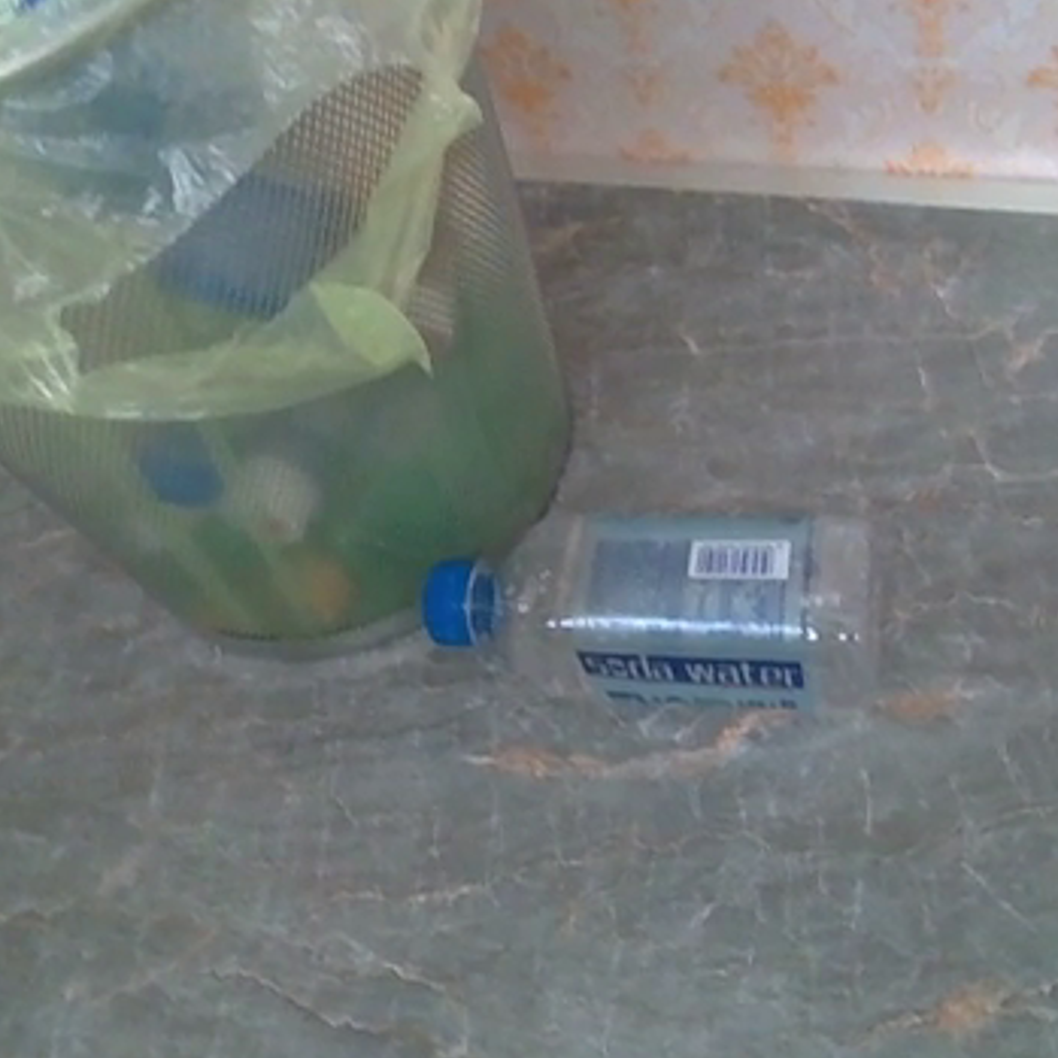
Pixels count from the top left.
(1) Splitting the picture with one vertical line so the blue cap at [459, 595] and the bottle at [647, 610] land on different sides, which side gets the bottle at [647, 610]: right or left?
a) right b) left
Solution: a)
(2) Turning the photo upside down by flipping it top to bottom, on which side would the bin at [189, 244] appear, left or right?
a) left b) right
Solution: a)
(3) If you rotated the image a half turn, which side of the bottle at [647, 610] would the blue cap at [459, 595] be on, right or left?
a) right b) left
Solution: a)
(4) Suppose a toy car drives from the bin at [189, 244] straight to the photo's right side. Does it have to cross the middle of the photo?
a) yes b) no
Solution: a)
